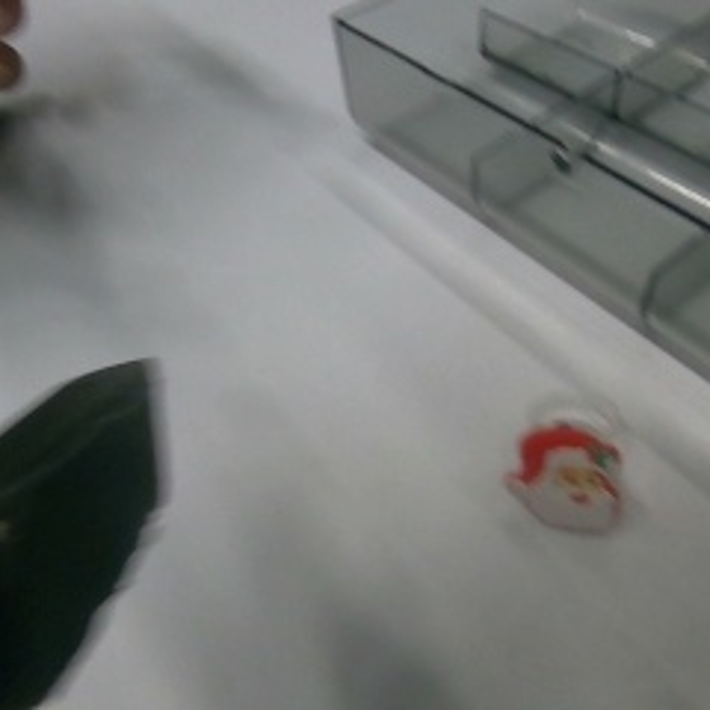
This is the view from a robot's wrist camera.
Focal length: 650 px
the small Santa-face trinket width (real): 1.9 cm
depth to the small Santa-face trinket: 12.8 cm
